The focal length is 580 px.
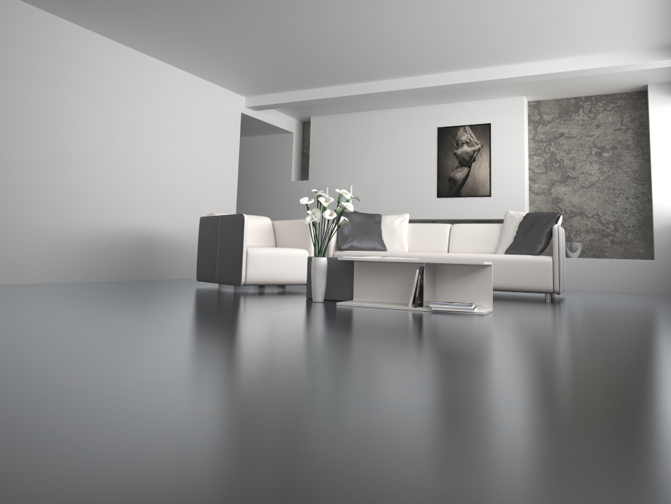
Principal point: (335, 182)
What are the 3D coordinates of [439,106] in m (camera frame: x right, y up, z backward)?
(1.47, 1.08, -8.19)

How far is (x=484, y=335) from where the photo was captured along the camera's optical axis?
253cm

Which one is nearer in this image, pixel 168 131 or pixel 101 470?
pixel 101 470

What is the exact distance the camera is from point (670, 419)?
123cm

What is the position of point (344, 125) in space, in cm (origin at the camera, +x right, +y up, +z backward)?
(14, 88, -885)

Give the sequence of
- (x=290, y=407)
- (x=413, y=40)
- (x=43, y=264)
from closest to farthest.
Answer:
(x=290, y=407), (x=43, y=264), (x=413, y=40)

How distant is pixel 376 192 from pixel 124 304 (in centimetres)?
537

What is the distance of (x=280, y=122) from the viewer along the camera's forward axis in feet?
29.3

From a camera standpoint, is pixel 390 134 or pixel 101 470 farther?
pixel 390 134

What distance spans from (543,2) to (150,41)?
3895 millimetres

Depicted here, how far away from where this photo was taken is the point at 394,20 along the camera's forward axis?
211 inches

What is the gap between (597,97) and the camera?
7509 mm

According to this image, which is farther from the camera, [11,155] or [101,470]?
[11,155]

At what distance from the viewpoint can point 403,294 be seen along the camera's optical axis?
3951mm

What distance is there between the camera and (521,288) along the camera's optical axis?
16.7 feet

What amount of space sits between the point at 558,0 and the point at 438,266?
259 centimetres

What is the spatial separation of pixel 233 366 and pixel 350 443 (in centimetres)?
73

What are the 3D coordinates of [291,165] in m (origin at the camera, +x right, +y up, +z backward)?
(-0.71, 0.27, -9.20)

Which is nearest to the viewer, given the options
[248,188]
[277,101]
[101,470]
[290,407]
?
[101,470]

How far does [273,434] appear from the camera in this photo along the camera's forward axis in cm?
105

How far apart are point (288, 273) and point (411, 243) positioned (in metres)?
1.62

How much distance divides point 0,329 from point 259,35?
163 inches

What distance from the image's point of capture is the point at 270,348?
2009 mm
